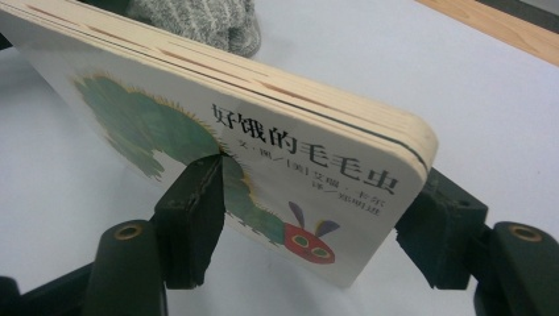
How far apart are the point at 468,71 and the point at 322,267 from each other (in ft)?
0.754

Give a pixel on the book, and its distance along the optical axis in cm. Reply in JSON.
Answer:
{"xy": [277, 132], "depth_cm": 6.5}

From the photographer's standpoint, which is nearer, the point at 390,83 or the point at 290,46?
the point at 390,83

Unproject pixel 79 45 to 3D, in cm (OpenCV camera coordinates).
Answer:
(-5.8, -3.3, 8.3)

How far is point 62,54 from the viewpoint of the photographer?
95 millimetres

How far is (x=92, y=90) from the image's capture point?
11.2 cm

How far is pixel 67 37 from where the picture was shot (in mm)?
83

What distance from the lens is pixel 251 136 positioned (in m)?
0.072

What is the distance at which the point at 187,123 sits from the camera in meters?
0.085

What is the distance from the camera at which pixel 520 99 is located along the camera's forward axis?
234 mm

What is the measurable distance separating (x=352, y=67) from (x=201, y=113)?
0.226 m

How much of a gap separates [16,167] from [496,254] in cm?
30.3

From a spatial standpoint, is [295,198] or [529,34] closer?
[295,198]

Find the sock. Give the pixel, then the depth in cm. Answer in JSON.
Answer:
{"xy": [198, 23], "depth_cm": 22.4}

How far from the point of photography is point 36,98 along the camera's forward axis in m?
0.275

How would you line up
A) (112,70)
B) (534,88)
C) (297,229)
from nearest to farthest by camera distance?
(112,70), (297,229), (534,88)

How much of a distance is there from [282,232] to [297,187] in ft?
0.176

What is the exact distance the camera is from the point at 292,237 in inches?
5.00

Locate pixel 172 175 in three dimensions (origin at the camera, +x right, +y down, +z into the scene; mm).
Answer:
(-62, 11, 165)
